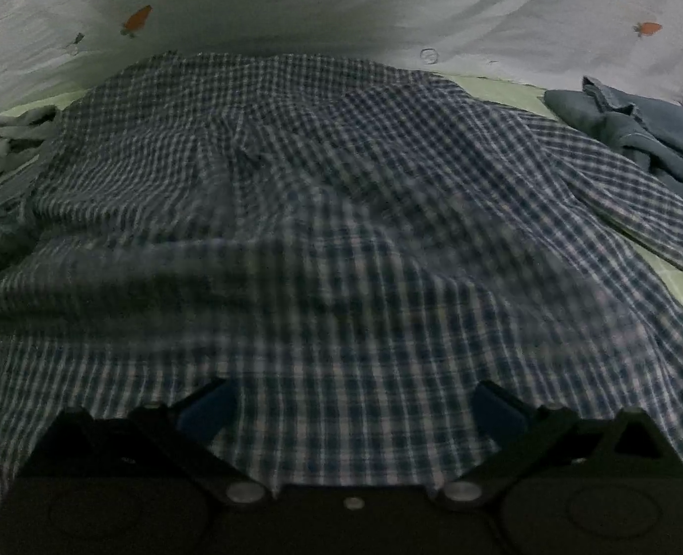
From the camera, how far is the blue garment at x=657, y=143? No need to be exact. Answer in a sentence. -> The camera is 24 cm from the blue garment at x=657, y=143.
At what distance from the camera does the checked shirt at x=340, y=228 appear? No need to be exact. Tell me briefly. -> Looks like 21 cm.
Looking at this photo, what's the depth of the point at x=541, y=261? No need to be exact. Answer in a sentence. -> I'd say 19 cm.
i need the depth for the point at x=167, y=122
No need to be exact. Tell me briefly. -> Maybe 33 cm.
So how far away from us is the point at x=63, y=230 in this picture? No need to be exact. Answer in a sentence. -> That's 23 cm.
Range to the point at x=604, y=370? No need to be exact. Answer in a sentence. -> I'd estimate 14 cm.
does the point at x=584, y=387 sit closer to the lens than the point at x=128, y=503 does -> no
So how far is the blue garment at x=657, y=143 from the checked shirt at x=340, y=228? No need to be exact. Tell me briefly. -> Close to 32 cm.
